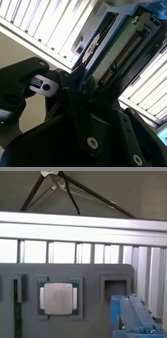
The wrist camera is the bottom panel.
Tell me if the grey fixture near <4, 336> is nearer to the camera than 25 cm. True or false?
false
Quick one: the surface at <163, 192> nearer the lens than the surface at <123, 273>? True or false?
false
Depth of the surface at <16, 247> from the viewer?
It's about 39.4 cm away.
Can you tell how far the surface at <137, 240> is from the camera?
Its depth is about 38.9 cm.
how far the surface at <137, 240> from the grey fixture near <4, 336>
It's about 22.5 cm.
Straight-line distance, the surface at <68, 308> to the surface at <123, 273>?
I'd say 8.8 cm.
